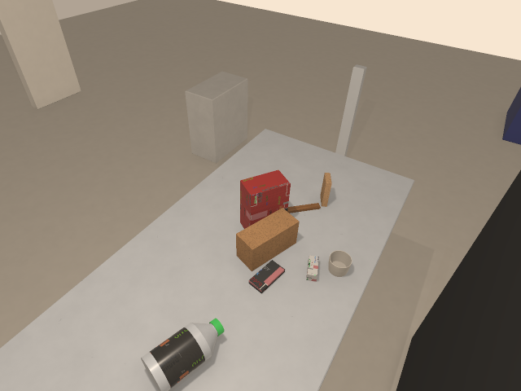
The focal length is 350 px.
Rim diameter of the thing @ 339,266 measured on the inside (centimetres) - 4.7 centimeters
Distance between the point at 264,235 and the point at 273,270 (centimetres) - 8.2 centimeters
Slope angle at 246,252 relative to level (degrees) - 90°
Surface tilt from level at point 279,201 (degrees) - 90°
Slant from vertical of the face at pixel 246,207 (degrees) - 0°
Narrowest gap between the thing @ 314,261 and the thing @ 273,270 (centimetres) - 4.9 centimeters
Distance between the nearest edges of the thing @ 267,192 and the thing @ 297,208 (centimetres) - 2.4 centimeters
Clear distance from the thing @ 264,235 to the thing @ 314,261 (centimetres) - 5.6 centimeters
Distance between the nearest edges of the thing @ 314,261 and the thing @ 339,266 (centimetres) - 2.2 centimeters
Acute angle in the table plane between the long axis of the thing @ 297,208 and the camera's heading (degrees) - 75°
